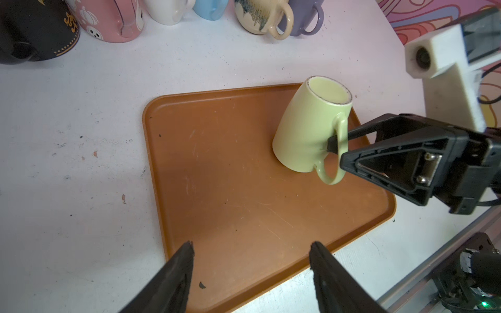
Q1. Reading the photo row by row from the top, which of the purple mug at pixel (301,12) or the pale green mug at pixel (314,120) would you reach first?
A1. the purple mug

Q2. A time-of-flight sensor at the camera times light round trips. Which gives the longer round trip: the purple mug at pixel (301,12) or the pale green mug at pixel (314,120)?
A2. the purple mug

